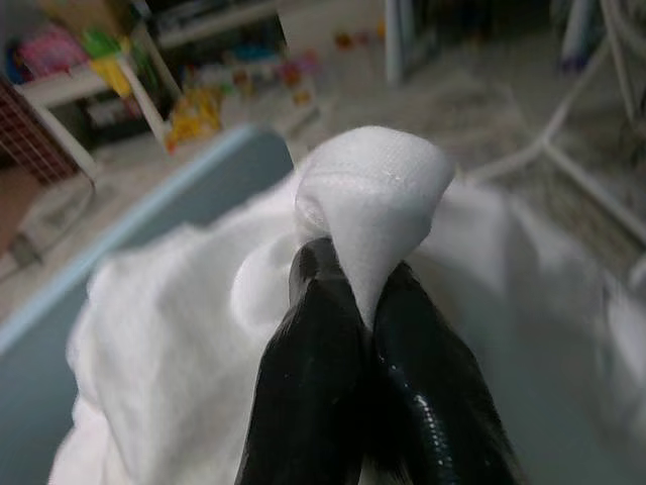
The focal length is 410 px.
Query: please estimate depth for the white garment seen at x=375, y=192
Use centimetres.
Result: Approximately 7.0 cm
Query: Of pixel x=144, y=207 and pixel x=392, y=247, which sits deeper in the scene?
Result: Pixel x=144, y=207
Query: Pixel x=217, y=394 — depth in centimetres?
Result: Approximately 8.6 cm
